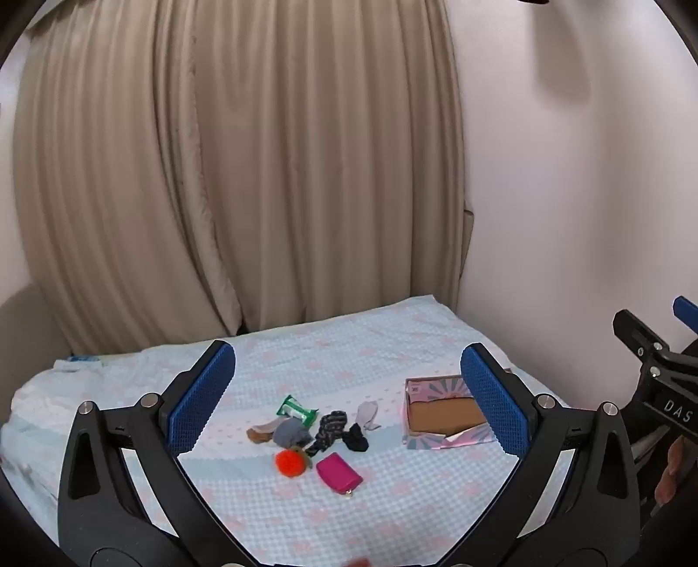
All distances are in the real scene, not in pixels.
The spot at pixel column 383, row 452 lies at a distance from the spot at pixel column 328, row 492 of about 17 cm.
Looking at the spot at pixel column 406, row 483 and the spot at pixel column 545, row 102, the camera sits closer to the spot at pixel column 406, row 483.
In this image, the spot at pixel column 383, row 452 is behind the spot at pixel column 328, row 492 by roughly 10 cm.
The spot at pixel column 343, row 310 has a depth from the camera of 127 cm.
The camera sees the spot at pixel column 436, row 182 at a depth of 110 cm.
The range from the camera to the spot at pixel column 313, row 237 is 109 cm.
